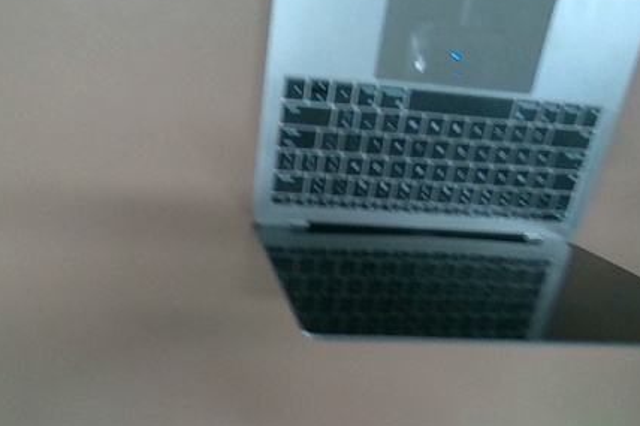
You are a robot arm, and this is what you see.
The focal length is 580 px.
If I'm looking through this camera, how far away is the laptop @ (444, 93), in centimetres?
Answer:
46.1 centimetres.
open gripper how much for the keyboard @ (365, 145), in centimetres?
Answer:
10.1 centimetres.
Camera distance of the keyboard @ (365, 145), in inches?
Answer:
18.5 inches.
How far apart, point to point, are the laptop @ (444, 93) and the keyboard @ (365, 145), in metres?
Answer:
0.074 metres.
